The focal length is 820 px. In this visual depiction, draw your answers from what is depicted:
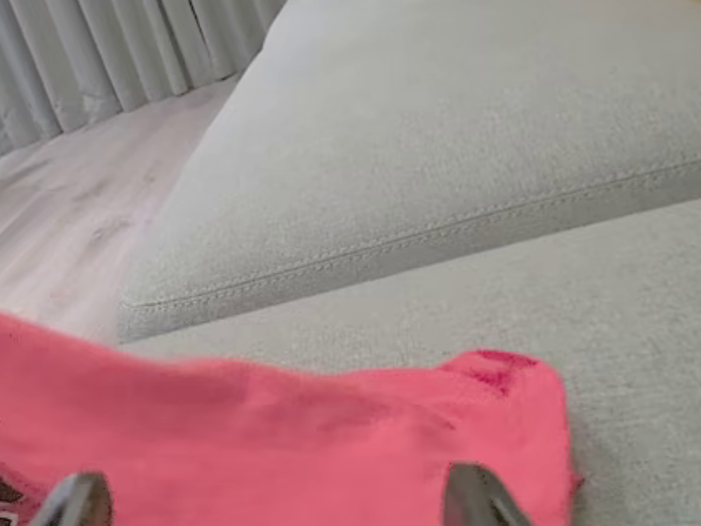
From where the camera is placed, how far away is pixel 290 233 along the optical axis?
1.926 ft

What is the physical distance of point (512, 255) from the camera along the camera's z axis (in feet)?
1.263

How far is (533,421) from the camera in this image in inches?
8.87

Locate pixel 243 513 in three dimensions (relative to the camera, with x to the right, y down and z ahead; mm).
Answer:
(-27, 64, 204)

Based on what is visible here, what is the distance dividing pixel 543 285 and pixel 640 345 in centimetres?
7.0

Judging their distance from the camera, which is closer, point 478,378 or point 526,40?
point 478,378

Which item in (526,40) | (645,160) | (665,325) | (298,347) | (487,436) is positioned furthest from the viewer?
(526,40)

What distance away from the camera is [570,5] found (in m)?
0.902

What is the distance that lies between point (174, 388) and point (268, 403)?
0.088ft

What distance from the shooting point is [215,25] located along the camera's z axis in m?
3.582

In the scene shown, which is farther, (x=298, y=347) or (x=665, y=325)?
(x=298, y=347)

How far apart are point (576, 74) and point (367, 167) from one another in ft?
0.576

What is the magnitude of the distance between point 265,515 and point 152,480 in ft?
0.102

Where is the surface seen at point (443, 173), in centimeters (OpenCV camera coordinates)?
(6.1, -5.7, 58.5)

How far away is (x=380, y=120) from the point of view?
69.4 cm

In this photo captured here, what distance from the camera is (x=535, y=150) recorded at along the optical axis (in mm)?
577

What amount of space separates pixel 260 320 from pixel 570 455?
0.199 meters

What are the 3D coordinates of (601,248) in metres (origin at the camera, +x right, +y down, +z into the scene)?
(0.103, -0.004, 0.361)

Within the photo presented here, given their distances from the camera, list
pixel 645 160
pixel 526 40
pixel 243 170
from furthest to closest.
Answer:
1. pixel 526 40
2. pixel 243 170
3. pixel 645 160

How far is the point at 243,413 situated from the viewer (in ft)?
0.736

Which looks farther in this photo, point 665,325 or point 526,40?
point 526,40

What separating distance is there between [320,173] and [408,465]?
0.436 meters

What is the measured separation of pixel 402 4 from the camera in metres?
1.227
